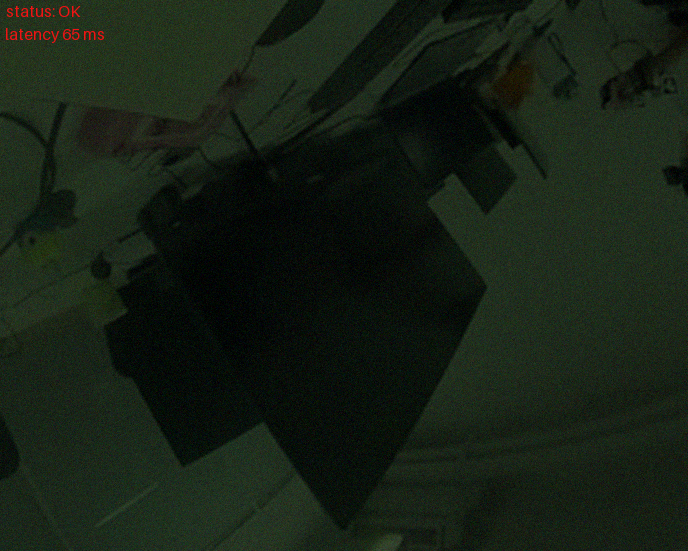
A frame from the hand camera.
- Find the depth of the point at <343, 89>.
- about 61.8 cm
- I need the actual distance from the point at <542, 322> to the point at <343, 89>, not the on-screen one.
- about 297.5 cm
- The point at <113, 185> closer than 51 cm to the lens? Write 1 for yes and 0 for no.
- 1
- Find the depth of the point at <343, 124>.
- about 88.6 cm
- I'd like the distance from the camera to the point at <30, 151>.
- about 27.8 cm
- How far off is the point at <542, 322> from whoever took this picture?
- about 312.0 cm
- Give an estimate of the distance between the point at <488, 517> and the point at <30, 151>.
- about 421.9 cm
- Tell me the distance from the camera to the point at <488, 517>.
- about 350.8 cm
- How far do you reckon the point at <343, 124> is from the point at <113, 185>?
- about 61.2 cm
